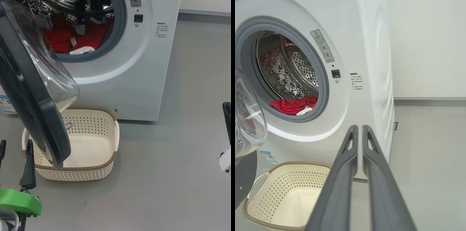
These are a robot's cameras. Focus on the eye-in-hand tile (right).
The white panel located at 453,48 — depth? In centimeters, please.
78.8 cm

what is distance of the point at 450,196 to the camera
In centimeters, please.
51.3 cm

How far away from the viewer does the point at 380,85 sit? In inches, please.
19.0 in

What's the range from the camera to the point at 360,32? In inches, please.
13.8 in

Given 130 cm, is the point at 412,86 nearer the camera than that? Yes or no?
yes

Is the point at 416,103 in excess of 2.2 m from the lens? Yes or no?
no

